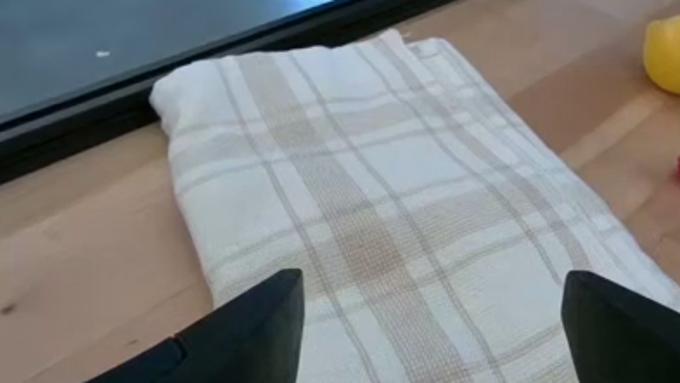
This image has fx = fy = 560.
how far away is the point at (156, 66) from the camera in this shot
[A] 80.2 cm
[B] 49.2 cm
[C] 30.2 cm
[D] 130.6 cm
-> C
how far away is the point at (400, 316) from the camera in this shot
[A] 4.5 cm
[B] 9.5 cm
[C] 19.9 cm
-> C
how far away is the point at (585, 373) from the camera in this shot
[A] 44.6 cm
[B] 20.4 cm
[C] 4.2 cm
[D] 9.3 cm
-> D
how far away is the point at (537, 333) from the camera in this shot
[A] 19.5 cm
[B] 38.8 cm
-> A
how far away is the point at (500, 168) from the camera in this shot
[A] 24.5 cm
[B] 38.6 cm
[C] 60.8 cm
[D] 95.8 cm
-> A
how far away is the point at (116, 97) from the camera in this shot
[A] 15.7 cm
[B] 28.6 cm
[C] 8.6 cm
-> B
